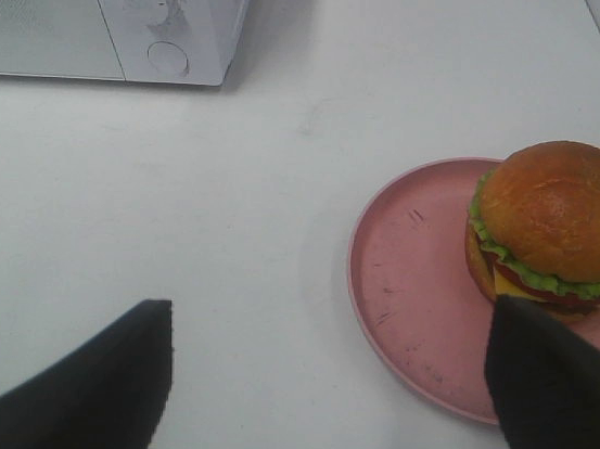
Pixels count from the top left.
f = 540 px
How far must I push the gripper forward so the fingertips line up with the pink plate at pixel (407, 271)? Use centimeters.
24.8 centimeters
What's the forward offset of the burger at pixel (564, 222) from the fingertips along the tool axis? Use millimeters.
183 millimeters
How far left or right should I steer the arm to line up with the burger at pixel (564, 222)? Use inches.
5.4 inches to the right
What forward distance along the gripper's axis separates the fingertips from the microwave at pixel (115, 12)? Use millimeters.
390 millimeters
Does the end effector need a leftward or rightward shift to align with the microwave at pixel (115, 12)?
left
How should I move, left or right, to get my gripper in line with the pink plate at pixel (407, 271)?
right
